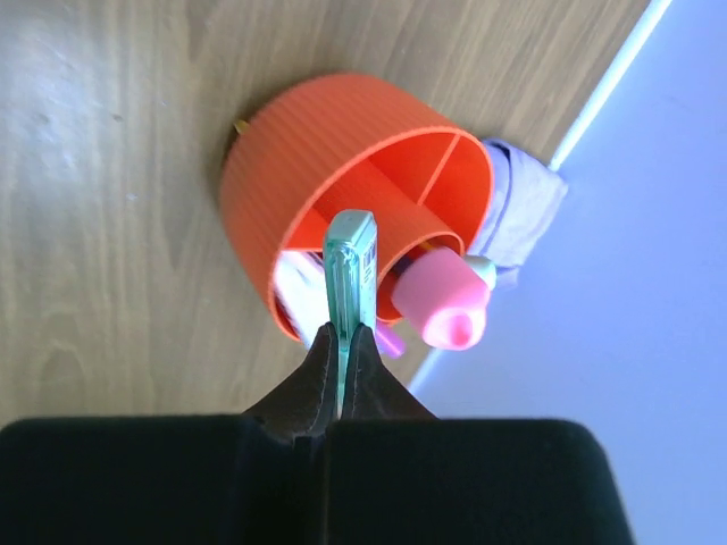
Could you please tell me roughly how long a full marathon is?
About 42.2 kilometres

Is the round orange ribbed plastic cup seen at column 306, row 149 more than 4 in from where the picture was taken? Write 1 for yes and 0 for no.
1

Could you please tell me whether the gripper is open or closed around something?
Closed, holding an object

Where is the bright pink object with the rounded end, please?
In the orange holder

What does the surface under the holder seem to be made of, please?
It seems to be made of wood, or something with a wood-grain finish.

